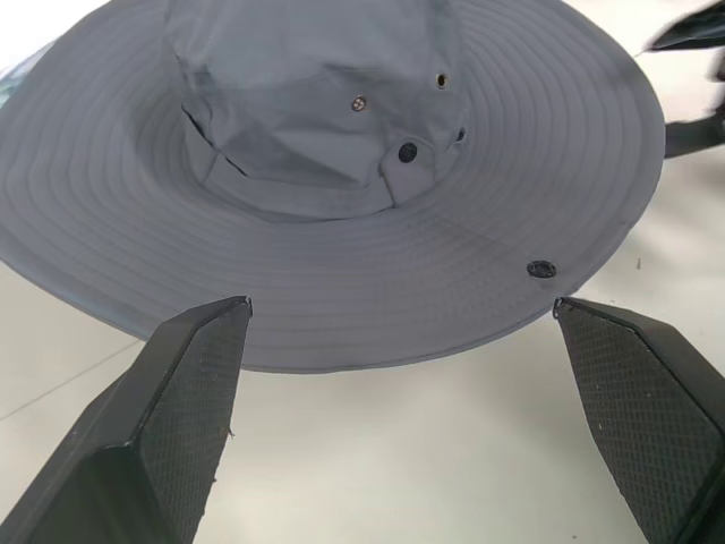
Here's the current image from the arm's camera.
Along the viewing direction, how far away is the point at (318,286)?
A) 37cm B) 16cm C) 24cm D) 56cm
B
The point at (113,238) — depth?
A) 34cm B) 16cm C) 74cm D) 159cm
B
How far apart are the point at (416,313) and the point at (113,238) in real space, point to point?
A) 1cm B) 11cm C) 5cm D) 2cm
B
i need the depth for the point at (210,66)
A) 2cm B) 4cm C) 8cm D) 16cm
D
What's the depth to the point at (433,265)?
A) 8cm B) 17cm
B
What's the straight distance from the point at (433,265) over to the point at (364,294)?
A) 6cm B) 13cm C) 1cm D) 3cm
D
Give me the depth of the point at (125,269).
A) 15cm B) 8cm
A
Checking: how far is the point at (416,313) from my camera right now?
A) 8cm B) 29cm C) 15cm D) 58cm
C
